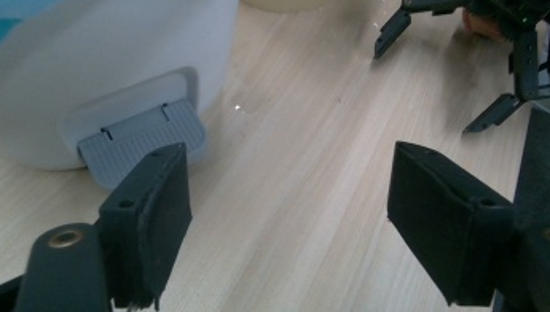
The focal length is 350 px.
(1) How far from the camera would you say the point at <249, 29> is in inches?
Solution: About 11.4 inches.
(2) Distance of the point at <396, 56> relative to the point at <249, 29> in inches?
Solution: Roughly 5.2 inches.
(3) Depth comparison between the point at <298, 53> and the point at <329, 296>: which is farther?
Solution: The point at <298, 53>, I'd say.
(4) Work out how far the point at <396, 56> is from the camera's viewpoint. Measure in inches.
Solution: I'd say 12.3 inches.
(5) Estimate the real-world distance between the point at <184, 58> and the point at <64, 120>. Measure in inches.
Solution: I get 2.5 inches.
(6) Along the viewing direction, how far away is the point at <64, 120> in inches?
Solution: It's roughly 6.2 inches from the lens.
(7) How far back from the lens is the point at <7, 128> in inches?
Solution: Close to 5.8 inches.
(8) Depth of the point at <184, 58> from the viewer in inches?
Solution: The point at <184, 58> sits about 6.4 inches away.
